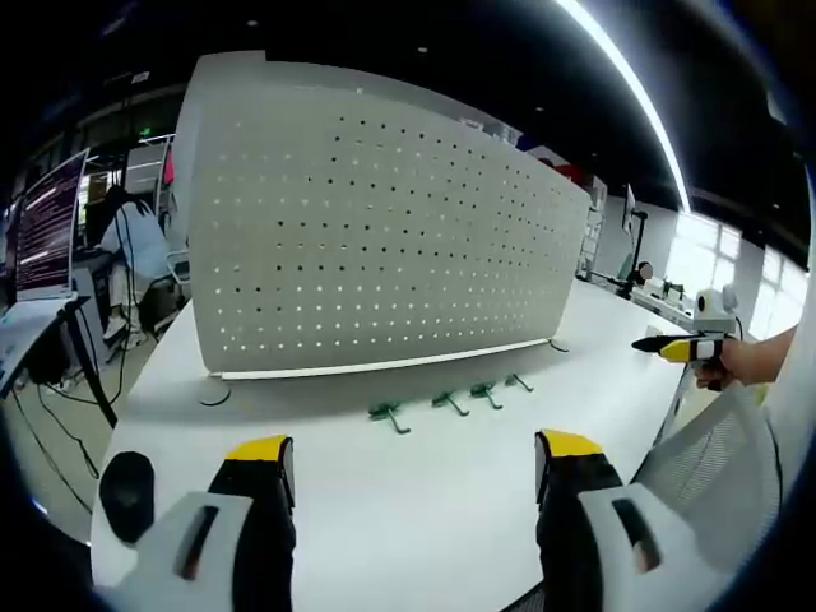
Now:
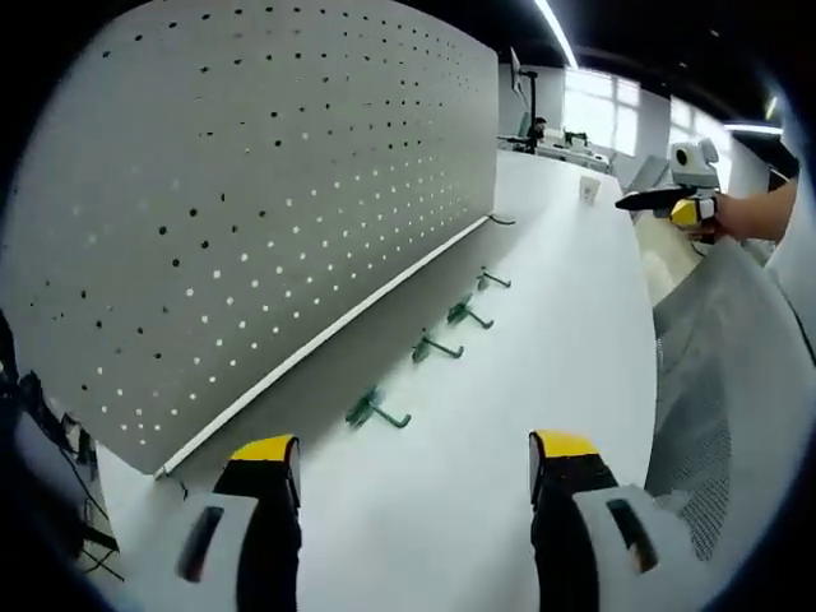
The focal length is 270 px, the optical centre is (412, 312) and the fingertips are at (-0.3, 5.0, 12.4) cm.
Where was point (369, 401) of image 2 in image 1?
[389, 410]
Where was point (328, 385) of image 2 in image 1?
[363, 391]
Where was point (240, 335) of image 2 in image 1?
[313, 332]
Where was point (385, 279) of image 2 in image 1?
[433, 352]
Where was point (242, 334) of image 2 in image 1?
[315, 332]
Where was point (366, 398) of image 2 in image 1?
[389, 407]
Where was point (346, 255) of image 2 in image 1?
[407, 321]
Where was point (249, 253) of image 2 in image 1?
[343, 286]
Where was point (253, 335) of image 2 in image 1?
[321, 337]
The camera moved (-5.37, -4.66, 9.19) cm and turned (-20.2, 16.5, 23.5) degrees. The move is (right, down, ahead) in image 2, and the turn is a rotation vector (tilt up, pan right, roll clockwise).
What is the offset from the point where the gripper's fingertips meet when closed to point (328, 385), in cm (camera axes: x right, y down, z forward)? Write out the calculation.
In image 1: (363, 391)
Lens distortion: small
Without the rotation = (363, 391) rotated by (20.2, -16.5, -23.5) degrees = (301, 328)
Shift in y = 328 − 385 = -57 px
Pixels from centre = 328 − 312 = 16 px
Depth = (focal length × move down − pixels from centre × move ahead) ÷ shift = (270 × (-4.66) − 16 × 9.19) ÷ (-57) = (-1258.2 − 147.04) ÷ (-57) = -1405.24 ÷ (-57) = 24.7 cm
Right of the camera ≈ -8.2 cm
Down from the camera ≈ 7.1 cm
Offset = (right, down, depth) − fingertips = (-8.2, 7.1, 24.7) − (-0.3, 5.0, 12.4) = (-7.9, 2.1, 12.3) cm
Would the fingertips close on that exact spot? no
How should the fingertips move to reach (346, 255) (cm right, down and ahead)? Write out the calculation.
In image 1: (407, 321)
Lens distortion: too large to triangulate
Estimated depth ≈ 26.9 cm
Right of the camera ≈ -6.9 cm
Down from the camera ≈ -5.8 cm
Offset = (right, down, depth) − fingertips = (-6.9, -5.8, 26.9) − (-0.3, 5.0, 12.4) = (-6.6, -10.8, 14.5) cm
Would the fingertips close on that exact spot? no
